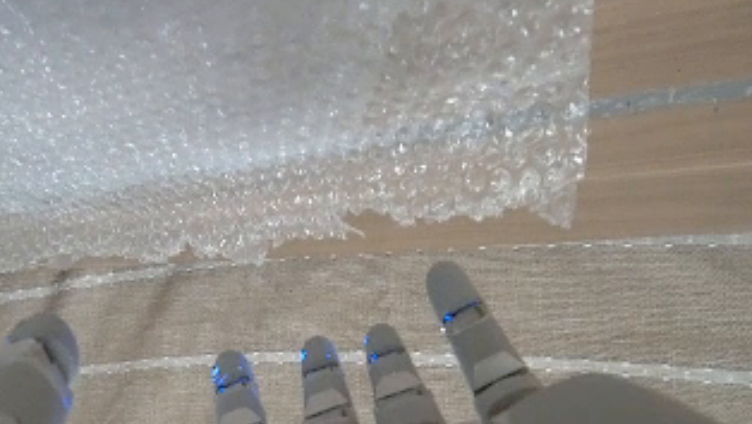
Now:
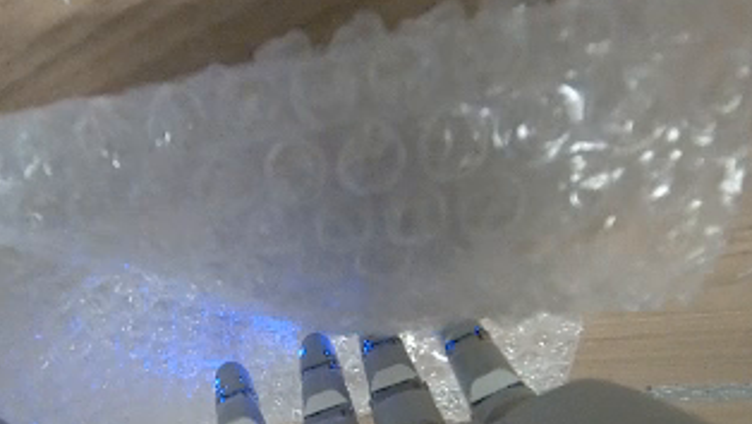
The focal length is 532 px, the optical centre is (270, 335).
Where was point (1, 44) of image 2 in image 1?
out of view
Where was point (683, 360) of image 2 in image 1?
out of view
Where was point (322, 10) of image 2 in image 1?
out of view
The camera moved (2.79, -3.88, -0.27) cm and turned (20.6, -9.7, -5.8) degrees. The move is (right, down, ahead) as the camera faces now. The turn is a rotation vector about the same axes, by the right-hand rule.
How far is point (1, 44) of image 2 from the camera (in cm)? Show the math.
In image 1: out of view, so can't triangulate
Depth ~ 9.9 cm
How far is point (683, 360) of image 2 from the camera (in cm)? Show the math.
In image 1: out of view, so can't triangulate
Depth ~ 16.0 cm
